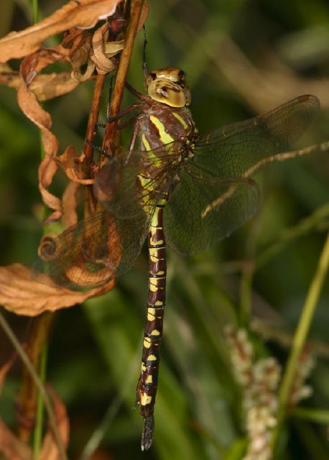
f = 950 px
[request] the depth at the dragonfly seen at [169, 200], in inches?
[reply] 7.1in
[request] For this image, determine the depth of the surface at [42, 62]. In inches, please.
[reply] 5.8in
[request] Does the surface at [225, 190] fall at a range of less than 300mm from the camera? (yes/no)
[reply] Yes
